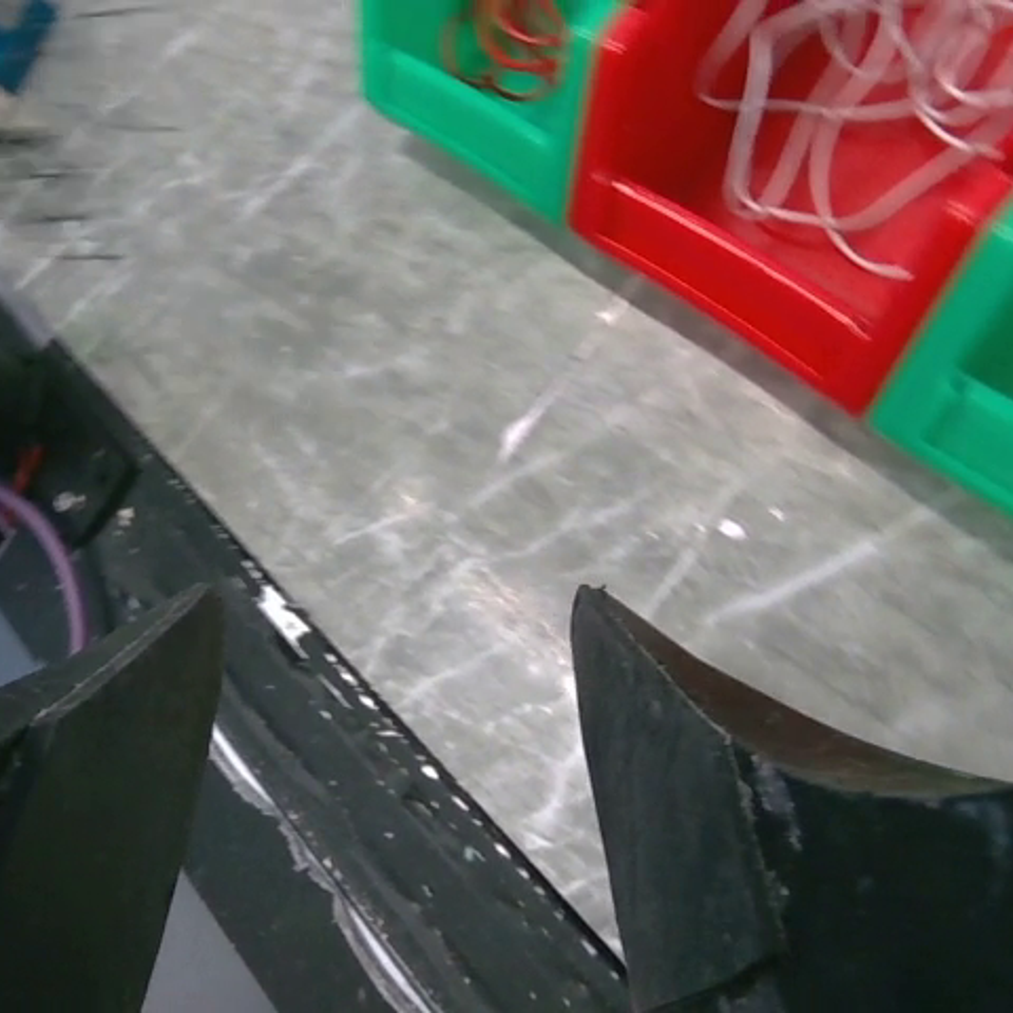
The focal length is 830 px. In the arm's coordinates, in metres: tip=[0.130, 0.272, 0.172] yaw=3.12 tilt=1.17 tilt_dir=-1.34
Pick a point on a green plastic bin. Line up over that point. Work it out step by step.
Green plastic bin: at (520, 142)
Where the gripper would land: (649, 647)
Offset right in the image ~ -0.022 m
Offset up in the image ~ 0.175 m
Image right, in the arm's axes = (cos(yaw), sin(yaw)) = (cos(3.12), sin(3.12)) = (-1.000, 0.022)
Image up, in the arm's axes = (-sin(yaw), cos(yaw)) = (-0.022, -1.000)
Move = offset right * image right + offset up * image up = -0.022 * (-1.000, 0.022) + 0.175 * (-0.022, -1.000) = (0.018, -0.175) m
Goal = tip + move = (0.130, 0.272) + (0.018, -0.175) = (0.148, 0.097) m
Length of the move = sqrt(0.018**2 + (-0.175)**2) = 0.176 m
Lined up before the move (within 0.02 m)? 0.176 >= 0.02, so no
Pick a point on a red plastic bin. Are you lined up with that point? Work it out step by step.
Red plastic bin: at (838, 321)
Where the gripper would land: (649, 647)
Offset right in the image ~ 0.071 m
Offset up in the image ~ 0.086 m
Image right, in the arm's axes = (cos(yaw), sin(yaw)) = (cos(3.12), sin(3.12)) = (-1.000, 0.022)
Image up, in the arm's axes = (-sin(yaw), cos(yaw)) = (-0.022, -1.000)
Move = offset right * image right + offset up * image up = 0.071 * (-1.000, 0.022) + 0.086 * (-0.022, -1.000) = (-0.073, -0.084) m
Goal = tip + move = (0.130, 0.272) + (-0.073, -0.084) = (0.057, 0.188) m
Length of the move = sqrt((-0.073)**2 + (-0.084)**2) = 0.111 m
Lined up (within 0.02 m)? 0.111 >= 0.02, so no
